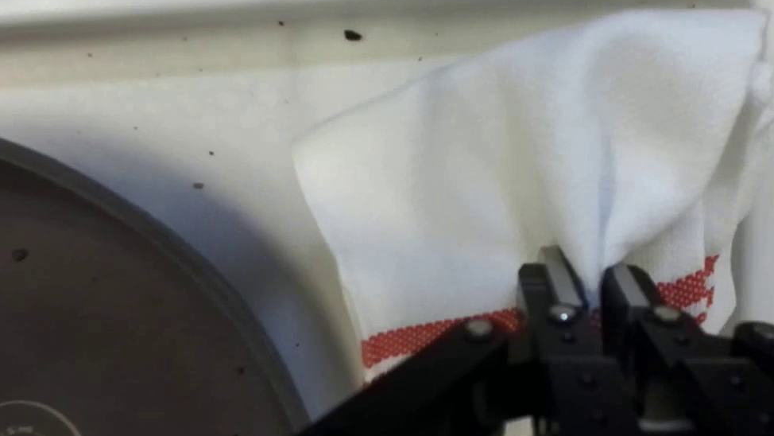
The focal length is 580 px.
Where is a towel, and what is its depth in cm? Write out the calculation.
Pixel: (446, 224)
Opposite edges: (316, 222), (760, 157)
Size in the image = sqrt((760 - 316)**2 + (222 - 157)**2) = 449 px
Physical size ~ 13.0 cm
Depth = focal length * physical size / size in the image = 580 * 13.0 / 449 = 16.8 cm
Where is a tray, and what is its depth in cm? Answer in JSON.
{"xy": [222, 85], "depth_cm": 24.3}
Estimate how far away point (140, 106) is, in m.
0.245
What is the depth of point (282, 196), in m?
0.254
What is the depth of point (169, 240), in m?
0.201
